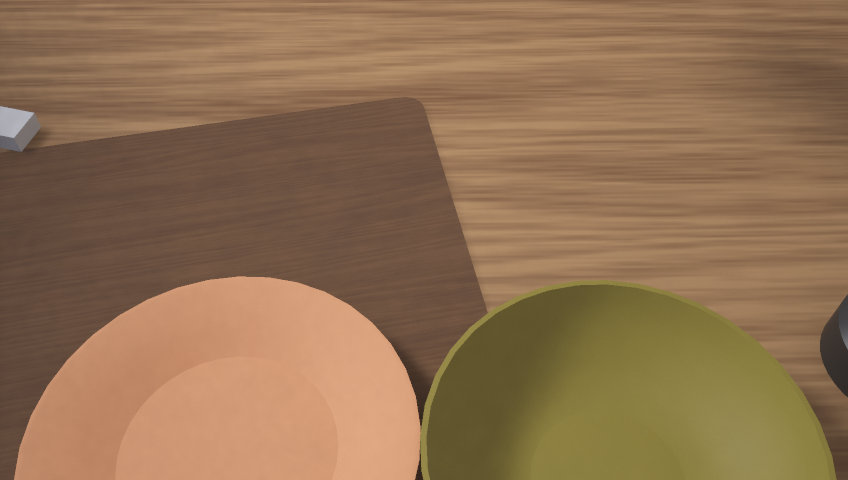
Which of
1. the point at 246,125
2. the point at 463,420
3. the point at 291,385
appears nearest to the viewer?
the point at 463,420

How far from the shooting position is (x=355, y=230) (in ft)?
1.737

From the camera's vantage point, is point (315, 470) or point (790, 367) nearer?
point (315, 470)

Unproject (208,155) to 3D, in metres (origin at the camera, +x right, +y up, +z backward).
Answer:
(-0.150, 0.059, -0.571)

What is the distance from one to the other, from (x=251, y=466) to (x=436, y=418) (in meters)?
0.102

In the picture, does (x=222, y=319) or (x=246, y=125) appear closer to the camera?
(x=222, y=319)

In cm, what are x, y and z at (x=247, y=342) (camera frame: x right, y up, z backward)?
(-10.1, -5.9, -46.9)

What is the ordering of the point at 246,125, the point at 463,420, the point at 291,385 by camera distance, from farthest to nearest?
the point at 246,125, the point at 291,385, the point at 463,420

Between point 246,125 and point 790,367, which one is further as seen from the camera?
point 246,125

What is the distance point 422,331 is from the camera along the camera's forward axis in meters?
0.482

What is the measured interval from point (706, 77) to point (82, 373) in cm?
48.2

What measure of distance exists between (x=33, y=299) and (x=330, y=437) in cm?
20.7

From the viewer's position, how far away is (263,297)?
475 millimetres

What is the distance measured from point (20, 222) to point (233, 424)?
215mm

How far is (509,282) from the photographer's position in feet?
1.660

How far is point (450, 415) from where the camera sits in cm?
41.6

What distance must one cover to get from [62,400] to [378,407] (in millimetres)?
167

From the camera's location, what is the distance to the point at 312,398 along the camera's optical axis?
1.477 ft

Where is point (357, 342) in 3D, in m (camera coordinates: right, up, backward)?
(-0.037, -0.057, -0.457)

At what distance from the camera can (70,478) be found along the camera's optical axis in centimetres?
41.3

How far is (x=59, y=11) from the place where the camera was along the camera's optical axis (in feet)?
2.213

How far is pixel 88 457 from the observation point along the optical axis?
423mm

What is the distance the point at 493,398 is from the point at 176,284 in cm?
20.7
